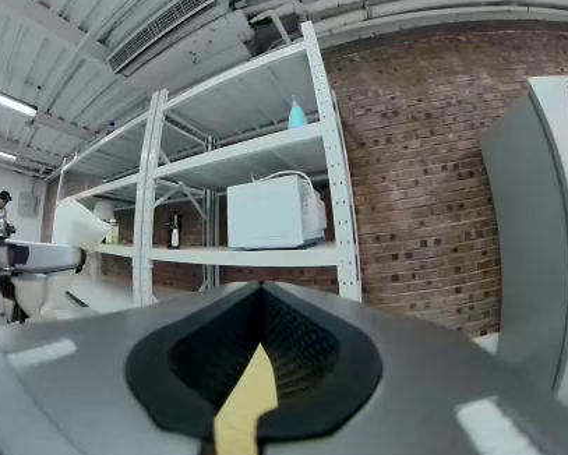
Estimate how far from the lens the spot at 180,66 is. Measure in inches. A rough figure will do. 51
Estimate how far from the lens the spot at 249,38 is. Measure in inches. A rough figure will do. 45
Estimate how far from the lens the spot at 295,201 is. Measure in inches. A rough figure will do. 28
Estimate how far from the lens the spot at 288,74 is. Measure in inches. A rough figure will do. 34
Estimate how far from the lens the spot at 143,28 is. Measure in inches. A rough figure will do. 37
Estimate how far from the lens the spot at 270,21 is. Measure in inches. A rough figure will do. 41
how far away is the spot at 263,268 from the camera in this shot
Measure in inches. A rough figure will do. 56
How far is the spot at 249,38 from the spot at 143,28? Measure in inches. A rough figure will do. 35
